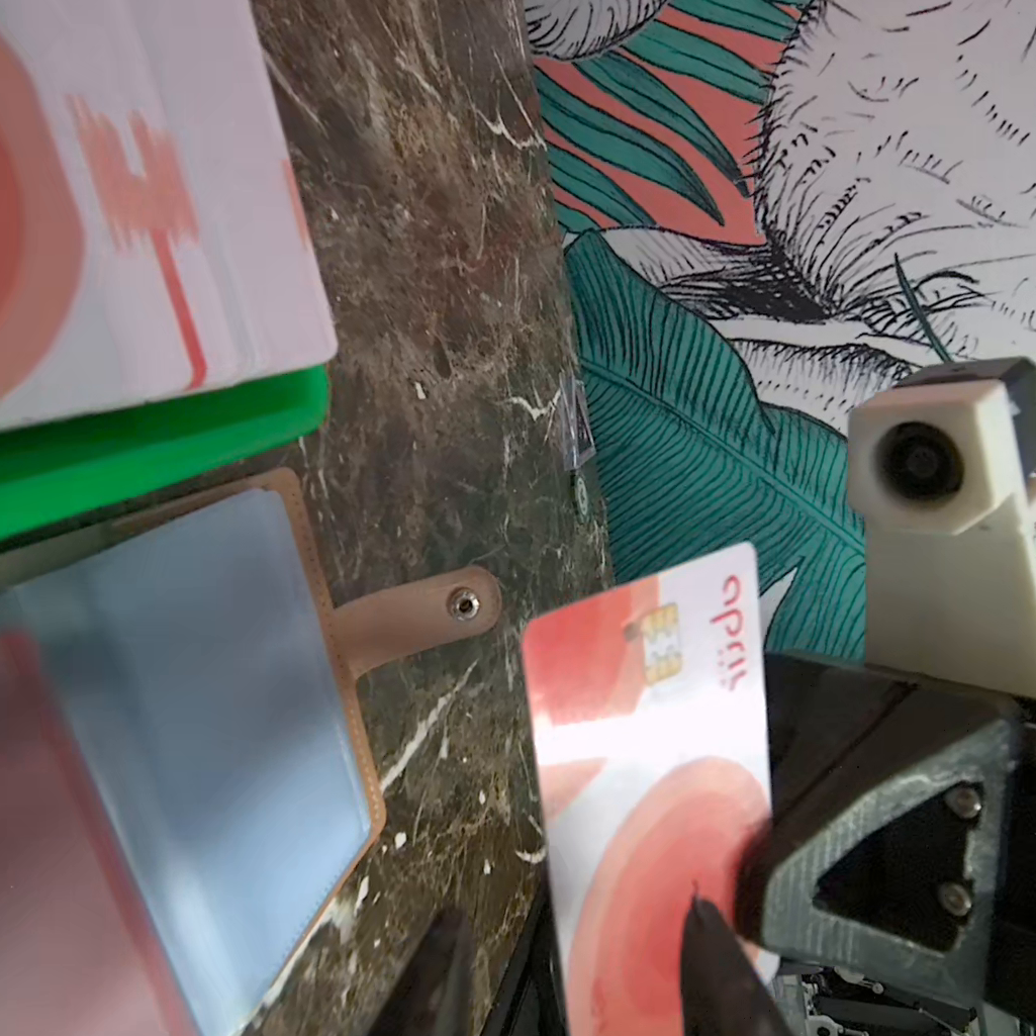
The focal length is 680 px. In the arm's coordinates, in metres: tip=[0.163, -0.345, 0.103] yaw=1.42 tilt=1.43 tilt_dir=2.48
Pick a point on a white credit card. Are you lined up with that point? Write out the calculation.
White credit card: at (642, 805)
Where the gripper would land if it went straight down: (570, 937)
Offset right in the picture: about 0.001 m
Offset up in the picture: about 0.016 m
Picture right, in the arm's axes = (cos(yaw), sin(yaw)) = (cos(1.42), sin(1.42)) = (0.150, 0.989)
Picture up, in the arm's axes = (-sin(yaw), cos(yaw)) = (-0.989, 0.150)
Move = offset right * picture right + offset up * picture up = 0.001 * (0.150, 0.989) + 0.016 * (-0.989, 0.150) = (-0.016, 0.003) m
Target = tip + move = (0.163, -0.345) + (-0.016, 0.003) = (0.147, -0.342) m
Distance to move = sqrt((-0.016)^2 + 0.003^2) = 0.016 m
Lined up (within 0.02 m)? 0.016 < 0.02, so yes
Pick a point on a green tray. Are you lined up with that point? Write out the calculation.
Green tray: at (40, 466)
Where the gripper would land if it went straight down: (570, 937)
Offset right in the picture: about -0.059 m
Offset up in the picture: about 0.045 m
Picture right, in the arm's axes = (cos(yaw), sin(yaw)) = (cos(1.42), sin(1.42)) = (0.150, 0.989)
Picture up, in the arm's axes = (-sin(yaw), cos(yaw)) = (-0.989, 0.150)
Move = offset right * picture right + offset up * picture up = -0.059 * (0.150, 0.989) + 0.045 * (-0.989, 0.150) = (-0.053, -0.052) m
Target = tip + move = (0.163, -0.345) + (-0.053, -0.052) = (0.110, -0.397) m
Distance to move = sqrt((-0.053)^2 + (-0.052)^2) = 0.074 m
Lined up (within 0.02 m)? 0.074 >= 0.02, so no
